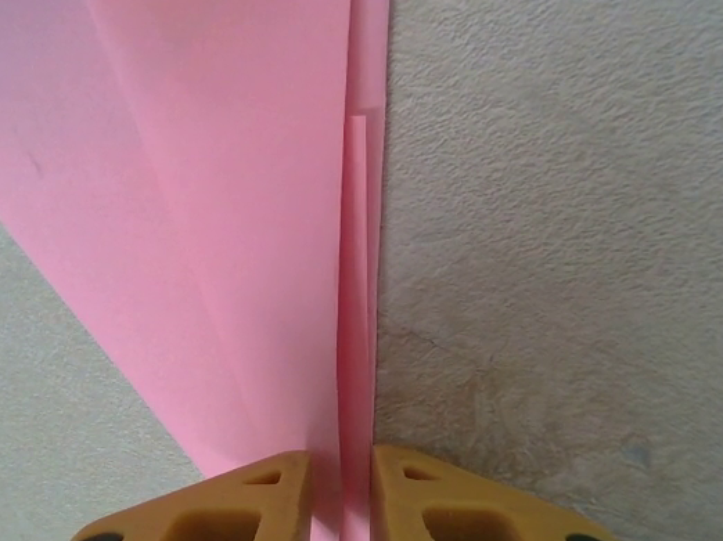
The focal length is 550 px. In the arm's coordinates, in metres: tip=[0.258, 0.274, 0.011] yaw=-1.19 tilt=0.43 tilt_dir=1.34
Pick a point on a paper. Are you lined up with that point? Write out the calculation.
Paper: at (164, 112)
Going straight down, the gripper lands at: (344, 472)
Offset right in the image ≈ -0.032 m
Offset up in the image ≈ 0.060 m
Image right, in the arm's axes = (cos(yaw), sin(yaw)) = (cos(-1.19), sin(-1.19)) = (0.372, -0.928)
Image up, in the arm's axes = (-sin(yaw), cos(yaw)) = (0.928, 0.372)
Move = offset right · image right + offset up · image up = -0.032 · (0.372, -0.928) + 0.060 · (0.928, 0.372) = (0.044, 0.052) m
New position = tip + move = (0.258, 0.274) + (0.044, 0.052) = (0.302, 0.326) m
Length of the move = √(0.044² + 0.052²) = 0.068 m
Lined up (within 0.02 m)? 0.068 ≥ 0.02, so no
